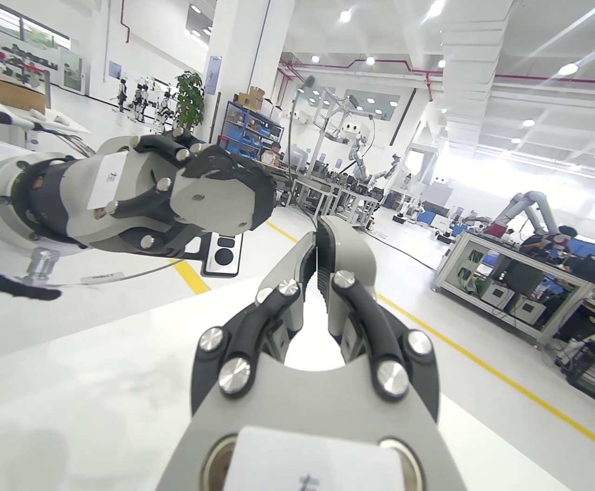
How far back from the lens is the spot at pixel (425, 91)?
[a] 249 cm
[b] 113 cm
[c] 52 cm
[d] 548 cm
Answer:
[d]
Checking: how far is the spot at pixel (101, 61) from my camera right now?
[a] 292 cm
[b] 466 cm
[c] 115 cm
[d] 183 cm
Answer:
[b]
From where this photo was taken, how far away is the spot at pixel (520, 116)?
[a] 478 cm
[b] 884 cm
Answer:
[a]
